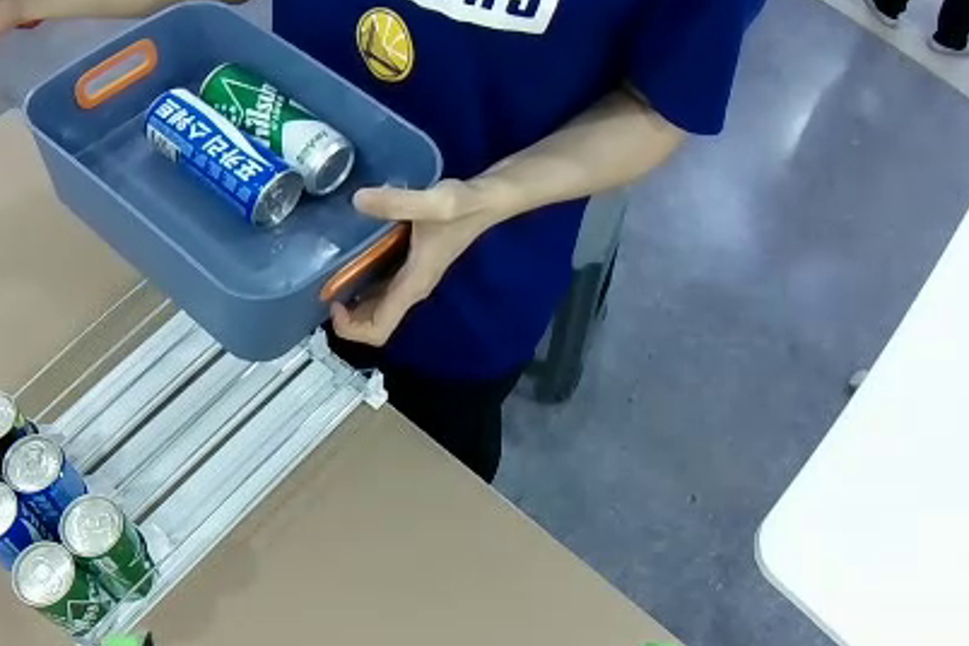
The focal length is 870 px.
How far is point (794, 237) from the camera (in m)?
2.085
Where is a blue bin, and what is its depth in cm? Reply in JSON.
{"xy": [75, 114], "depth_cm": 64.1}
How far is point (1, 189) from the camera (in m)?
0.990
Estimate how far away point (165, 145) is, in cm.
64.3
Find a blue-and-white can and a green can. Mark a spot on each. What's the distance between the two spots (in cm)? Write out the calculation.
Blue-and-white can: at (194, 133), depth ~ 62.5 cm
Green can: at (237, 90), depth ~ 64.5 cm
Offset in the image plane ~ 5.2 cm
Depth offset = 64.5 - 62.5 = 2.0 cm
Distance = sqrt(offset in the image plane**2 + depth offset**2) = sqrt(5.2**2 + 2.0**2) = 5.6 cm
